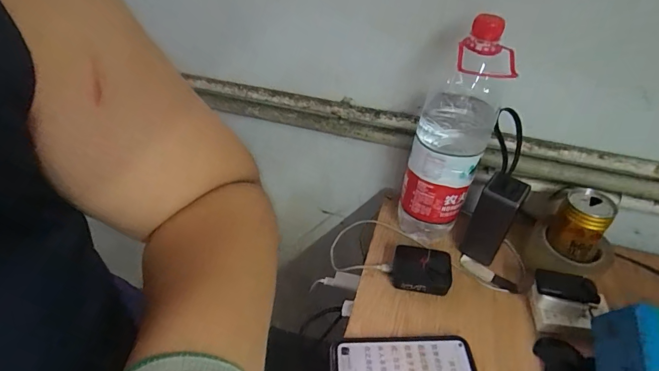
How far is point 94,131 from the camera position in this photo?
221mm

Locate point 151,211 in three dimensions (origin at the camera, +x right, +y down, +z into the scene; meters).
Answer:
(-0.114, 0.017, 0.260)

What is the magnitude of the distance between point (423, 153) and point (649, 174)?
31.1 centimetres

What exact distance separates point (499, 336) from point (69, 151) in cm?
49.0

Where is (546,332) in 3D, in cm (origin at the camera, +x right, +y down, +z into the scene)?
(27.5, 18.7, 49.9)

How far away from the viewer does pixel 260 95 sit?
0.614m

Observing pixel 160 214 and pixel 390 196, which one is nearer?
pixel 160 214

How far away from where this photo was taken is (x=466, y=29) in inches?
16.16

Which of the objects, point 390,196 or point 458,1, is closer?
point 458,1

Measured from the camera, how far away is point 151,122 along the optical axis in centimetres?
24.3

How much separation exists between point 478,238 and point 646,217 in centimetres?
24.2

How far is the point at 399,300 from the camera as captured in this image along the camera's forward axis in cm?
53.1

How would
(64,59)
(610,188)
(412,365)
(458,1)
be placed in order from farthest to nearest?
(610,188) → (458,1) → (412,365) → (64,59)

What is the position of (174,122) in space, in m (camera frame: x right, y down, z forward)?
(-0.098, -0.040, 0.257)

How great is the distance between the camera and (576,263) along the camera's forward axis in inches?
20.54

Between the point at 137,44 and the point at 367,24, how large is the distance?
33.1 centimetres

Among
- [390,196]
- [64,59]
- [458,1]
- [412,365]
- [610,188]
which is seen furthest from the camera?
[390,196]

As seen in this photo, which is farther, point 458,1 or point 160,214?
point 458,1

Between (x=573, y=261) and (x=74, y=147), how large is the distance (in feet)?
1.863

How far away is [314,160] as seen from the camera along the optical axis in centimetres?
70.4

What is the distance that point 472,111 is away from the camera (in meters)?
0.494

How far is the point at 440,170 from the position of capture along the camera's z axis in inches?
19.94

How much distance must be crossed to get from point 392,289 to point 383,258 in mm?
46
